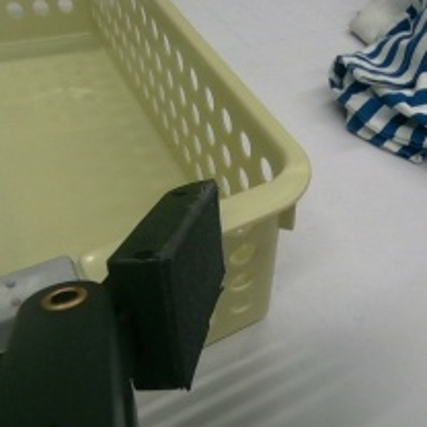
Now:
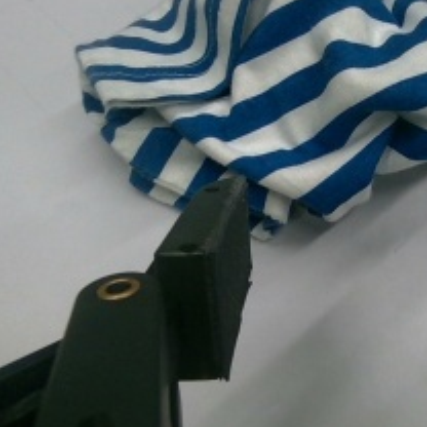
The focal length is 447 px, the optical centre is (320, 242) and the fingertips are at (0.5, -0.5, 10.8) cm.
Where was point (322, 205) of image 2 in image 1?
out of view
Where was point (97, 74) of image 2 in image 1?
[352, 66]
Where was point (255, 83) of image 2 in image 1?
out of view
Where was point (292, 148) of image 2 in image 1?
out of view
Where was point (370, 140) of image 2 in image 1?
out of view
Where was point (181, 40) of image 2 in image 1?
[383, 63]
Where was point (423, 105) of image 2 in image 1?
out of view
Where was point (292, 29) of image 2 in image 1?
out of view
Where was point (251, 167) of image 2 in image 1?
[423, 118]
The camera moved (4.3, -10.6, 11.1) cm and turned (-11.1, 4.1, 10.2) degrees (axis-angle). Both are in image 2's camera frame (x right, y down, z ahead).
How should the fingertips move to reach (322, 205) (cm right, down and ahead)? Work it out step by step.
Match in image 1: out of view, so can't triangulate
Depth ≈ 12.7 cm
Right of the camera = (x − centre x) × depth ÷ focal length = (322 − 320) × 12.7 ÷ 447 = 0.1 cm
Down from the camera = (y − centre y) × depth ÷ focal length = (205 − 242) × 12.7 ÷ 447 = -1.1 cm
From the fingertips = (right, down, depth) − fingertips = (0.1, -1.1, 12.7) − (0.5, -0.5, 10.8) = (-0.4, -0.6, 1.9) cm
If I closed now, would that point be between the fingertips? no
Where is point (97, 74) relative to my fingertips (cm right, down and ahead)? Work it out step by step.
Match in image 1: (352, 66)
Lens distortion: small
Corrected for the turn = (352, 66) rotated by (11.1, -4.1, -10.2) degrees = (278, -44)
Shift in x = 278 − 97 = 181 px
Pixels from centre = 278 − 320 = -42 px
Depth = (focal length × move right − pixels from centre × move ahead) ÷ shift = (447 × 4.3 − (-42) × 11.1) ÷ 181 = (1922.1 − (-466.2)) ÷ 181 = 2388.3 ÷ 181 = 13.2 cm
Right of the camera = (x − centre x) × depth ÷ focal length = (97 − 320) × 13.2 ÷ 447 = -6.6 cm
Down from the camera = (y − centre y) × depth ÷ focal length = (74 − 242) × 13.2 ÷ 447 = -5.0 cm
From the fingertips = (right, down, depth) − fingertips = (-6.6, -5.0, 13.2) − (0.5, -0.5, 10.8) = (-7.1, -4.5, 2.4) cm
If I closed now, would that point be between the fingertips? no
